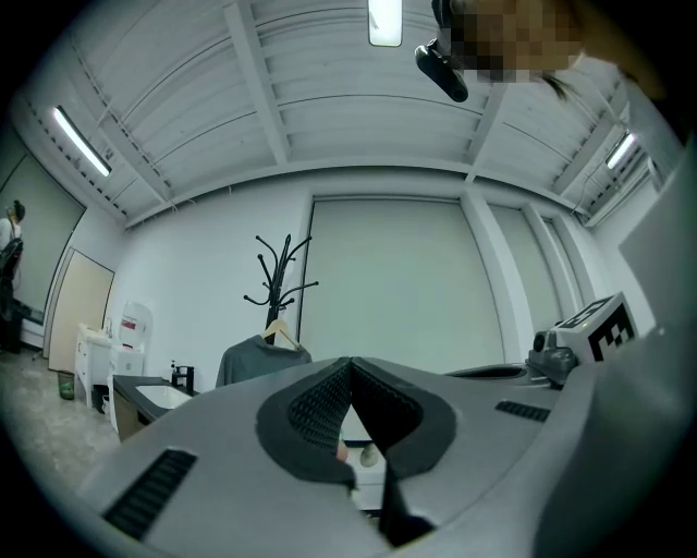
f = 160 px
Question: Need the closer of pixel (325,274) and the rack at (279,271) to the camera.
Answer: The rack at (279,271) is nearer the lens.

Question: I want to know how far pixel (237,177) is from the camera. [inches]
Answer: It's 56 in away.

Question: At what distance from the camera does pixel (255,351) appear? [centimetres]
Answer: Estimated at 51 cm.

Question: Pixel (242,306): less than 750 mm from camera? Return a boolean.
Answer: false

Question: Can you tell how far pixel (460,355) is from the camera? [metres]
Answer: Close to 1.00 m.

